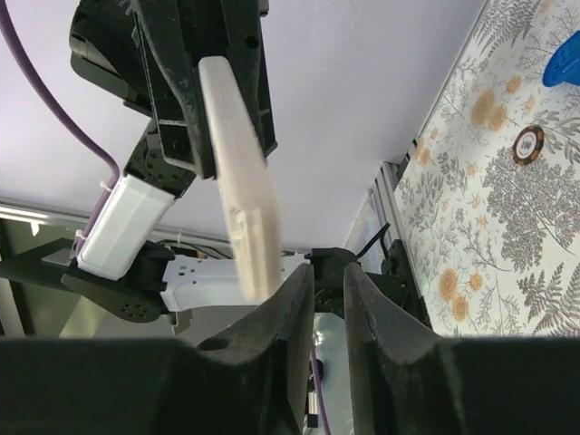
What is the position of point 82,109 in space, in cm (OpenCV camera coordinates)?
(-35.9, -18.9, 72.4)

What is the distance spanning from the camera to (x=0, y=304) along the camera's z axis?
11.363ft

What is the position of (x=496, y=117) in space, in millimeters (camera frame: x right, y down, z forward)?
(238, -116, 429)

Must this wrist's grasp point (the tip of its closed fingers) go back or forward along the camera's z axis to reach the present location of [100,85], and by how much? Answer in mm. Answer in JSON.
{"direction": "forward", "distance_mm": 179}

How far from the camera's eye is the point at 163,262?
54.4 centimetres

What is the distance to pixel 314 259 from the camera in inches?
21.08

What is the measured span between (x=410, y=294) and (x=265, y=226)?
45.1 cm

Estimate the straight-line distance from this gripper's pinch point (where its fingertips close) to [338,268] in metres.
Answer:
0.380

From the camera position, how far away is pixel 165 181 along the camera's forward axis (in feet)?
1.242

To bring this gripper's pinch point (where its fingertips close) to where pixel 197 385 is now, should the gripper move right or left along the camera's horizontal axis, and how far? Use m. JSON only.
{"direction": "left", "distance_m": 0.024}

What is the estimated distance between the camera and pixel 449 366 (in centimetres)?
3.4

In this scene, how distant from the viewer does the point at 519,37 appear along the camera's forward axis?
412mm

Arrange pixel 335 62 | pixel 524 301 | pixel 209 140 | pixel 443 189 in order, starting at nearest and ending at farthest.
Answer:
1. pixel 209 140
2. pixel 524 301
3. pixel 443 189
4. pixel 335 62

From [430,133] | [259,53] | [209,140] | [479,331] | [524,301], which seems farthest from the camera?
[430,133]

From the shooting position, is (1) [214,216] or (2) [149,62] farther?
(1) [214,216]

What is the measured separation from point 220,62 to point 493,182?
13.05 inches

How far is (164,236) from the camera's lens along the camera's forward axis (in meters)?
0.888

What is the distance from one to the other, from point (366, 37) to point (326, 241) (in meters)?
0.461

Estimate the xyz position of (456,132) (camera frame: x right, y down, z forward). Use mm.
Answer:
(227, -115, 513)

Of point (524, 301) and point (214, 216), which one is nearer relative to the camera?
point (524, 301)

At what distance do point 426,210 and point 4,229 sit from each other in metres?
3.220

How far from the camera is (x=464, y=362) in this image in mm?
31

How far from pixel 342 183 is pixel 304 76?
0.779 feet

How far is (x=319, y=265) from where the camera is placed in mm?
528

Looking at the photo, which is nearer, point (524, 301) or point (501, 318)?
point (524, 301)

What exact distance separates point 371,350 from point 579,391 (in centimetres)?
4.5

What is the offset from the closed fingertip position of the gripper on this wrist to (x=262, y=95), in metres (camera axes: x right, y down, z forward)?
(-0.031, -0.096, 0.099)
